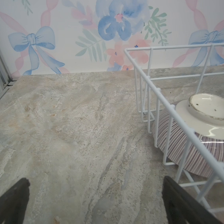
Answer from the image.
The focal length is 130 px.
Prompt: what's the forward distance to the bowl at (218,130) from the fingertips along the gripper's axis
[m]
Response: 0.055m in the pointing direction.

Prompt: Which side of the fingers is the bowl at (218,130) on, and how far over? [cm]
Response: 13.7cm to the right to line up with the bowl at (218,130).

